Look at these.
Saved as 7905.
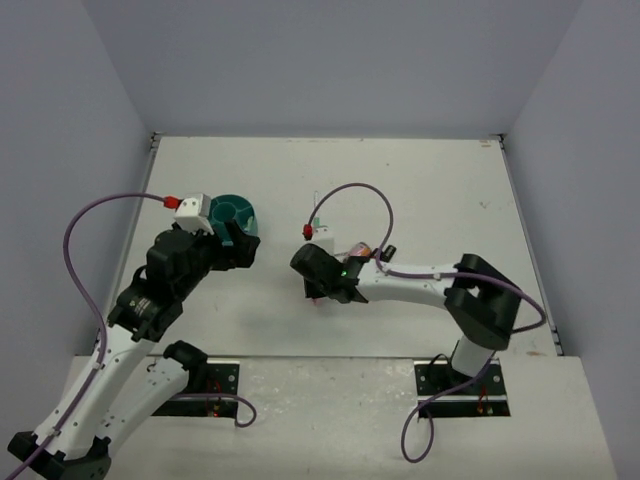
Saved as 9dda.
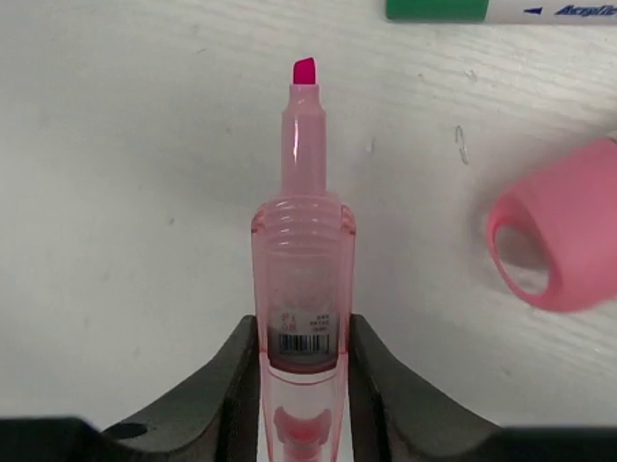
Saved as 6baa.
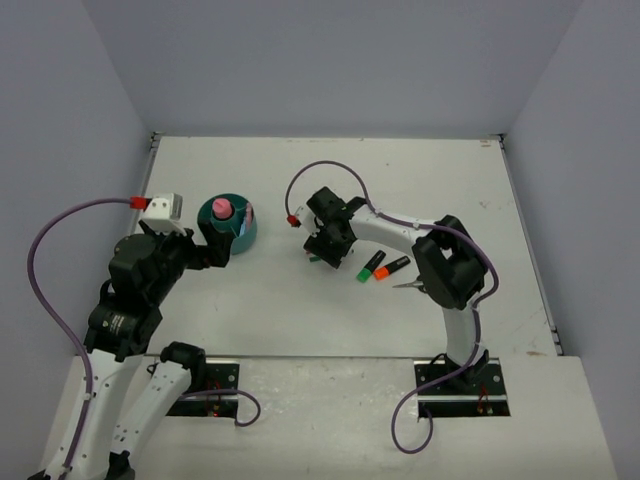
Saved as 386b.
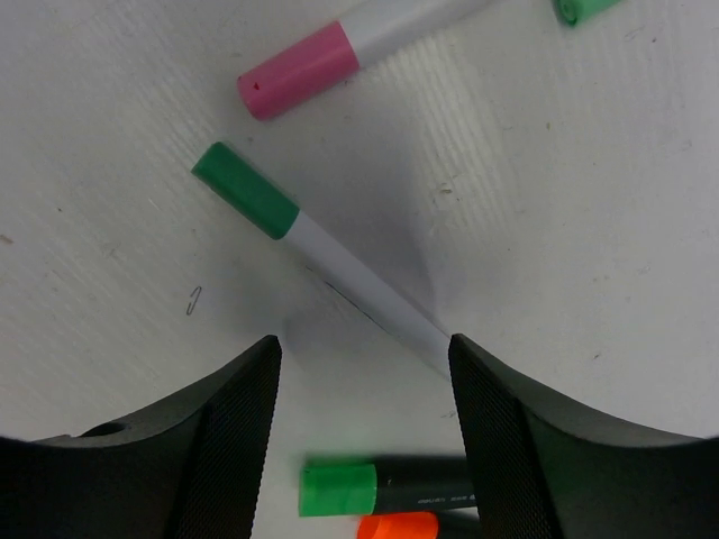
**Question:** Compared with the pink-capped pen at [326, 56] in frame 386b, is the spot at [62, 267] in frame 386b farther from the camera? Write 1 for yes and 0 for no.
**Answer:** 1

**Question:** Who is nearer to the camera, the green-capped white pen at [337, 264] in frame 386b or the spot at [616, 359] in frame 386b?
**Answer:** The green-capped white pen at [337, 264] in frame 386b.

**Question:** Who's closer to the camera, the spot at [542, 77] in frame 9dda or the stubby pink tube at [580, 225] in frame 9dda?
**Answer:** The stubby pink tube at [580, 225] in frame 9dda.

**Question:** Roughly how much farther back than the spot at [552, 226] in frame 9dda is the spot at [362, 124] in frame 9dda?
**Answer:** 1.7 inches.

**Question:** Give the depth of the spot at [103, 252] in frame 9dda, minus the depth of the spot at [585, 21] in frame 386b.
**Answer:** 3.5 inches.

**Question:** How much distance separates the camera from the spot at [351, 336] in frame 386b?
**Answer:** 6.4 inches.

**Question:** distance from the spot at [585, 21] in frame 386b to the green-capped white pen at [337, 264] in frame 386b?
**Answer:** 3.9 inches.

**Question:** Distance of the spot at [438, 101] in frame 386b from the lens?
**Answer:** 4.9 inches.

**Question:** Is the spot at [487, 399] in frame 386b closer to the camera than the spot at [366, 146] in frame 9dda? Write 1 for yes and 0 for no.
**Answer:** 1

